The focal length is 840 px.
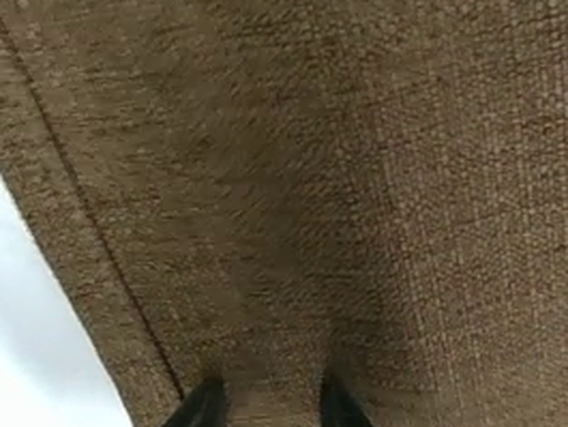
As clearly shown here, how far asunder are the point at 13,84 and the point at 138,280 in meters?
0.035

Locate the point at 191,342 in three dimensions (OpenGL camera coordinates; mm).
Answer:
(-15, -21, -138)

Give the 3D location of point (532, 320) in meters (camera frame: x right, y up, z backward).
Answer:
(0.040, -0.017, -0.132)

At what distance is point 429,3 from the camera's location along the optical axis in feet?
0.339

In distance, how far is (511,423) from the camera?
0.480ft

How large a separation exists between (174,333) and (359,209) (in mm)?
38

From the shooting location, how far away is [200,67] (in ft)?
0.360

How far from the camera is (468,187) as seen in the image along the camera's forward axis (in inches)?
4.65

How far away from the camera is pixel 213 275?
0.130m

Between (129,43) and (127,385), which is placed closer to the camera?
(129,43)

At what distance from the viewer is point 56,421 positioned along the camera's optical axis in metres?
0.155

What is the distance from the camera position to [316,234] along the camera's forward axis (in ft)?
0.407

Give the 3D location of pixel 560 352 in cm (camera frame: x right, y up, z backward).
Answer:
(4.6, -2.3, -13.6)

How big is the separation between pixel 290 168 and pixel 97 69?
1.12 inches

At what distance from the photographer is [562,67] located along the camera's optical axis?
10.7cm

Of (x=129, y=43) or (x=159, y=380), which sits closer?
(x=129, y=43)

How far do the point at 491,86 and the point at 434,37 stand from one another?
10 mm

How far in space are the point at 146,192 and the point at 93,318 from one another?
0.091 feet

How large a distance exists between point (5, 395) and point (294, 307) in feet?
0.191

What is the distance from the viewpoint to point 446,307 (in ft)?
0.430
